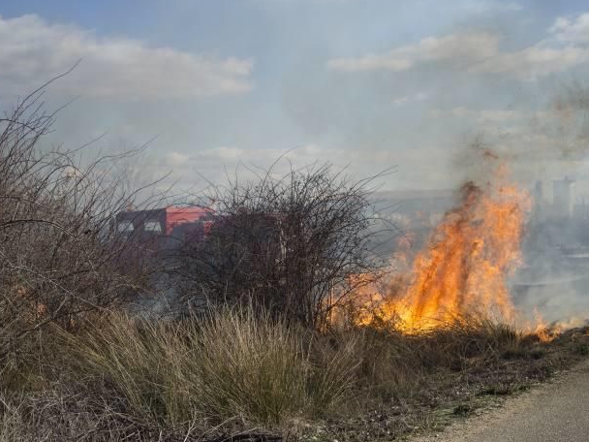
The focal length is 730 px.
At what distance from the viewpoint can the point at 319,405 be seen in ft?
21.6

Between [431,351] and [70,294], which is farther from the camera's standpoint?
[431,351]

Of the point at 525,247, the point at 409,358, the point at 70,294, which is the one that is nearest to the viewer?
the point at 70,294

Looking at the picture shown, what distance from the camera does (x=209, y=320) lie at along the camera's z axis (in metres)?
8.65

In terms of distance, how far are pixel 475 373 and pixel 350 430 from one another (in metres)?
2.71

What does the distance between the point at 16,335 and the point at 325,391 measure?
2.89 meters

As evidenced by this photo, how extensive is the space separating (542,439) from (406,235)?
700 centimetres

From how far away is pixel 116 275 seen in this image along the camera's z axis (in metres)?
8.49

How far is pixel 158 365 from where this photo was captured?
6221mm

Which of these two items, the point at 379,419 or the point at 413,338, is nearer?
the point at 379,419

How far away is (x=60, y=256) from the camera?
26.1ft

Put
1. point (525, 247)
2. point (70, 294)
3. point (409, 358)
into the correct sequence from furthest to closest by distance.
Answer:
point (525, 247) > point (409, 358) > point (70, 294)

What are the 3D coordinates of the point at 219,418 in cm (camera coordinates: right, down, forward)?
(-60, 158, 588)

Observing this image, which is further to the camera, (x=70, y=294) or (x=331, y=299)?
(x=331, y=299)

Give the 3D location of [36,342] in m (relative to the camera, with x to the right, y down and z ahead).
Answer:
(-2.47, 1.16, 7.01)

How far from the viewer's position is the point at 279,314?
31.1 feet

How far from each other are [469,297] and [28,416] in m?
7.81

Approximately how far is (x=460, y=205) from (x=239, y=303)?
5180mm

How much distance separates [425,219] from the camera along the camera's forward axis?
13437 millimetres

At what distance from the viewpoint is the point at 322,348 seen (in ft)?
25.8

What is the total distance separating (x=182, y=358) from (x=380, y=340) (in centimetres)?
377

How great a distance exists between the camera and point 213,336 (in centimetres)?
694

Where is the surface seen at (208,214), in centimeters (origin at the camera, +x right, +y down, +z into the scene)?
(-121, -9, 1036)
